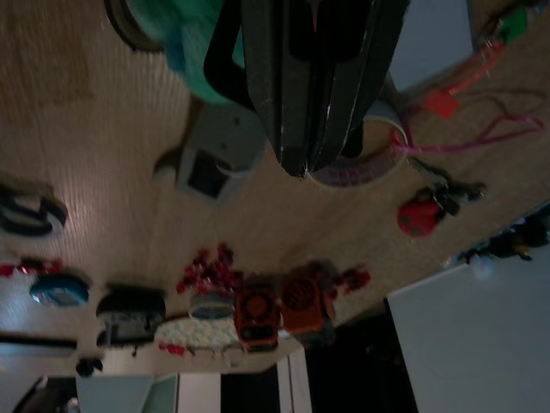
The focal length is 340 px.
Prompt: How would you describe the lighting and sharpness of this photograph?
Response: The photograph is dimly lit and somewhat blurred.

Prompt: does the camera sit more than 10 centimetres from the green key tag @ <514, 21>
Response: yep

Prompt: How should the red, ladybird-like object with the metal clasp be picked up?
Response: It should be grasped gently around its rounded red body, keeping the clasp from snagging on nearby items.

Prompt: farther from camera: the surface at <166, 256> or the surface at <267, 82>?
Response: surface at <166, 256>

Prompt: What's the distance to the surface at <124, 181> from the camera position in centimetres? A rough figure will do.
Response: 31

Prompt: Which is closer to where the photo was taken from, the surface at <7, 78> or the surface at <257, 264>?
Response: surface at <7, 78>

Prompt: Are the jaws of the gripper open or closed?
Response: They appear closed.

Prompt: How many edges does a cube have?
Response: A cube has twelve edges.

